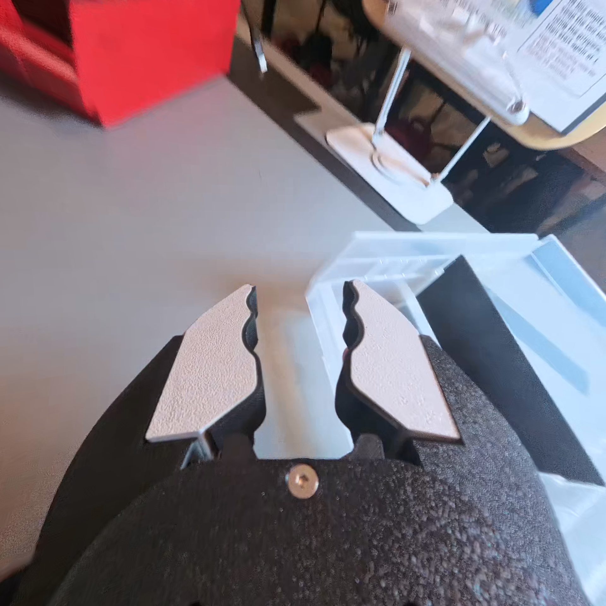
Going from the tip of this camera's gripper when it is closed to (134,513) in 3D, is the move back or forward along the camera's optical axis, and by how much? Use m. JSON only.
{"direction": "back", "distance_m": 0.099}

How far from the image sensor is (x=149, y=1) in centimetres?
25.3

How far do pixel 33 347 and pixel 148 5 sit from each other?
33.9 centimetres

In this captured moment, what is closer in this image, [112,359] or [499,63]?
[112,359]

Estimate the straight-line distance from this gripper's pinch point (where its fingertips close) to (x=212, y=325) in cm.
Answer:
6.1

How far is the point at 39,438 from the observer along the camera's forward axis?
159 mm

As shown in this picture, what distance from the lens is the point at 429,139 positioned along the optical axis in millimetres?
1707

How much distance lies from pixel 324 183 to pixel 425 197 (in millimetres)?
192

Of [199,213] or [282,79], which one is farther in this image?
[282,79]

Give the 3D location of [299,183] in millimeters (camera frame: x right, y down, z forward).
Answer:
(-6, -167, 357)

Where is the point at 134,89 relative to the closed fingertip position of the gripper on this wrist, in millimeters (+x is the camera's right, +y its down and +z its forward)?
(-194, -239, 151)

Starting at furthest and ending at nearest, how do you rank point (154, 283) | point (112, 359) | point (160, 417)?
point (154, 283) → point (112, 359) → point (160, 417)

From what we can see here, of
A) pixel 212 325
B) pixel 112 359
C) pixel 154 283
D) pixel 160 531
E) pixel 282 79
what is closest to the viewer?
pixel 160 531

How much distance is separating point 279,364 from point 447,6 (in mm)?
438

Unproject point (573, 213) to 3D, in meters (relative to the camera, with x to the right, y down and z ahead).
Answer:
(1.485, -0.493, 1.397)

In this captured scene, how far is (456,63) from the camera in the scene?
0.963ft

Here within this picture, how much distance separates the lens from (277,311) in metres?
0.252

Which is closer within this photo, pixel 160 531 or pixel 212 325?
pixel 160 531

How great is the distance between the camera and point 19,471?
149 mm

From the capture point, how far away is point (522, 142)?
298 millimetres

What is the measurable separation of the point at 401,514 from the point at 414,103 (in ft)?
8.068

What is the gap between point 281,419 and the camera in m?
0.207

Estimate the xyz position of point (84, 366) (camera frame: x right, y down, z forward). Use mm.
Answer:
(-157, 46, 183)

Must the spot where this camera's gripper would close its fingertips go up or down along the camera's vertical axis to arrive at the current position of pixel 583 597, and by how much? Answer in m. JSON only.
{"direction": "down", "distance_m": 0.055}

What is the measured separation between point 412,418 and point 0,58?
469 millimetres

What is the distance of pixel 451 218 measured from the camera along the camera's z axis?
446mm

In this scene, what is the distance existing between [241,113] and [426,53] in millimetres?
258
